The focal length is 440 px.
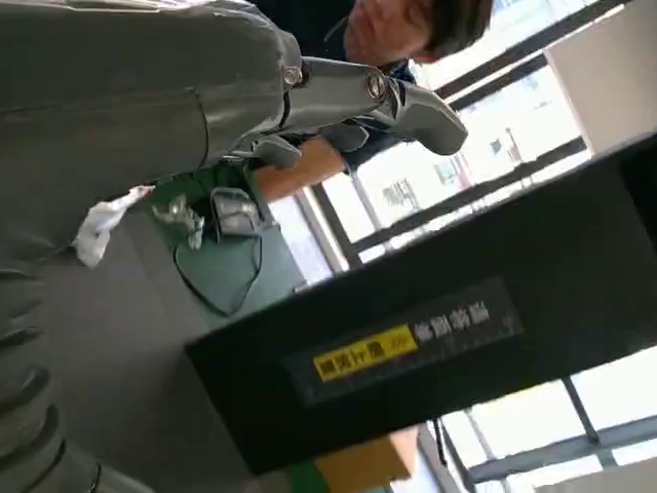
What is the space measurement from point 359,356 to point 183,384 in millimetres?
176

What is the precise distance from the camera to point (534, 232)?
32.1 centimetres

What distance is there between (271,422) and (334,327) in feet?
0.41

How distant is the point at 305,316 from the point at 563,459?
10.879 feet

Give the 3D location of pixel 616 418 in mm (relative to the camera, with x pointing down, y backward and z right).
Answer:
(1131, -2742, 1892)

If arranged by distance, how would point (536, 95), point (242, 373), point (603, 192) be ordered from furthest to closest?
point (536, 95) → point (242, 373) → point (603, 192)

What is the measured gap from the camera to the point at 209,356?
445mm

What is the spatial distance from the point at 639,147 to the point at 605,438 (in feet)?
10.70

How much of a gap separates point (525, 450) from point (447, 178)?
2026 mm

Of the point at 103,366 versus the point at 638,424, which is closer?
the point at 103,366

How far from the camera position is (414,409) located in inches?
15.03

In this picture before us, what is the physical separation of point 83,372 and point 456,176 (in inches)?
107.32

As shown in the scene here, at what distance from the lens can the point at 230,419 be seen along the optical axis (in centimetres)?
45.0

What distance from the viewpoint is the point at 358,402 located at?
399mm

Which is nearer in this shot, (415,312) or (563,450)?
(415,312)

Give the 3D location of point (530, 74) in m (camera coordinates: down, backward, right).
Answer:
(-1.036, -2.561, 1.213)

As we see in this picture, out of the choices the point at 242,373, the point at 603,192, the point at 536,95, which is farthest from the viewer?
the point at 536,95

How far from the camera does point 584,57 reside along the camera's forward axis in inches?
74.18

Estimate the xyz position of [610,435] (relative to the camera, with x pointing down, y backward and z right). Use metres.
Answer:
(1.256, -2.764, 1.865)

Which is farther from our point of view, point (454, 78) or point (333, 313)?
point (454, 78)

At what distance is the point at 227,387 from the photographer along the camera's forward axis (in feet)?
1.46

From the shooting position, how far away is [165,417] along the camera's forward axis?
0.40 m

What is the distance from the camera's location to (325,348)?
0.40 meters
